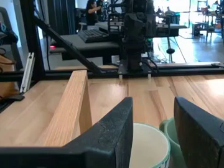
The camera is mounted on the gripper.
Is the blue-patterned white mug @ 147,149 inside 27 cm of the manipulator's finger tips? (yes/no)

yes

